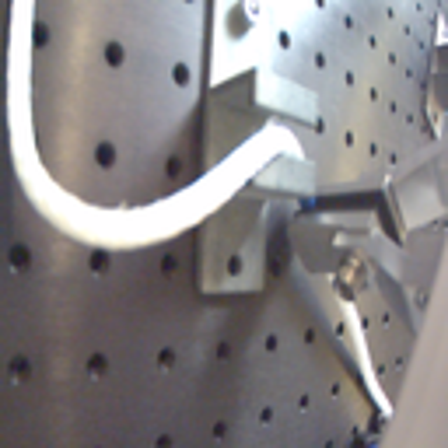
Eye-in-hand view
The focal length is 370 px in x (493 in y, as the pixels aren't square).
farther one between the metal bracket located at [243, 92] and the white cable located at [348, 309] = the white cable
